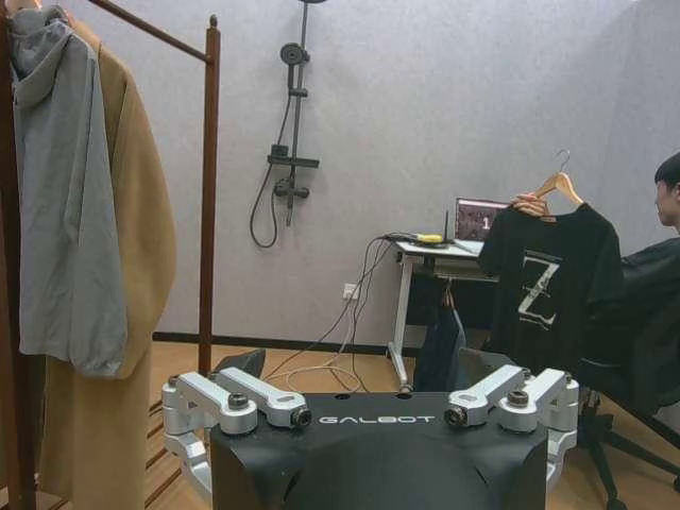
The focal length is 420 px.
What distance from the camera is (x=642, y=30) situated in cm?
223.8

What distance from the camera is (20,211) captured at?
891 mm

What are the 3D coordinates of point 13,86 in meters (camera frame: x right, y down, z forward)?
(-0.661, -0.350, 0.831)

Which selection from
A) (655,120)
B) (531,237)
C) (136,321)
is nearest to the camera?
(136,321)

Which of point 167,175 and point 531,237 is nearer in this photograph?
point 531,237

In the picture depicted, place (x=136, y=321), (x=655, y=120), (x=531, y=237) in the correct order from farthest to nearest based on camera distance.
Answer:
(x=655, y=120), (x=531, y=237), (x=136, y=321)

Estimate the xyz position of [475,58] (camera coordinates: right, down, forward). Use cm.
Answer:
(73.3, -111.2, 228.9)

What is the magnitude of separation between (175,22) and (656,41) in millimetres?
2484

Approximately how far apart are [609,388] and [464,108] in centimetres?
158.8

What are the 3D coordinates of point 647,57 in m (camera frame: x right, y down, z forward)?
(1.603, -1.067, 2.179)

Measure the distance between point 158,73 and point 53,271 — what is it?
1.723 meters

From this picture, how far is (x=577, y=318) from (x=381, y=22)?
1814mm

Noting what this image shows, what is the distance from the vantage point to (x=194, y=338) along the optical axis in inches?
96.86

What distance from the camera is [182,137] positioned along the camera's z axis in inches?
89.25

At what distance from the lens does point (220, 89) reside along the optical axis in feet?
7.336

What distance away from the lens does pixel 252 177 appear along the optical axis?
2.327 metres

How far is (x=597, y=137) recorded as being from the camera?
2.408 metres

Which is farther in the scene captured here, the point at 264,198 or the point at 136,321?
the point at 264,198

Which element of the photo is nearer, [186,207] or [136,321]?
[136,321]

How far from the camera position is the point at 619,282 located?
1143 millimetres

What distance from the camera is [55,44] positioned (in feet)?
2.522

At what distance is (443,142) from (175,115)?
4.854ft

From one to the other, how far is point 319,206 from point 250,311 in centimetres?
73.8
